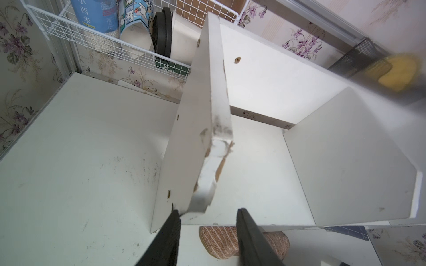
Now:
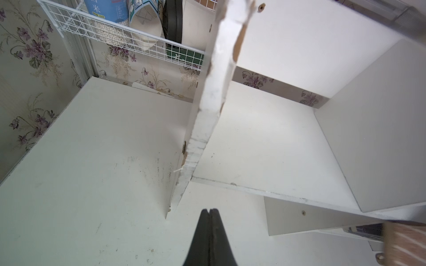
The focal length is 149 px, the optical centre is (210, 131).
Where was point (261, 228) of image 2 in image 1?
hidden
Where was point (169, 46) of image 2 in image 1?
[158, 58]
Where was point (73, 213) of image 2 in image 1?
[59, 212]
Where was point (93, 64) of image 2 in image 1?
[76, 59]
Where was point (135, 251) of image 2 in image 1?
[122, 245]
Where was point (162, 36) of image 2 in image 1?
[152, 48]
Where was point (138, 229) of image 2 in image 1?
[124, 226]
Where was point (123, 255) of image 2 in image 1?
[110, 250]
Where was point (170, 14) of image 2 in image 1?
[160, 31]
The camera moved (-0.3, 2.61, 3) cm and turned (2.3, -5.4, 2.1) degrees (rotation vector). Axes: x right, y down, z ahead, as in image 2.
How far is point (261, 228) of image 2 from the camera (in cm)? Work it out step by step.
In image 1: hidden, so can't triangulate
Depth ~ 36.1 cm
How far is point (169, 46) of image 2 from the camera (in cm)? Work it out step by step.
In image 1: (158, 58)
Lens distortion: small, but non-square pixels can throw off triangulation
Depth ~ 25.5 cm
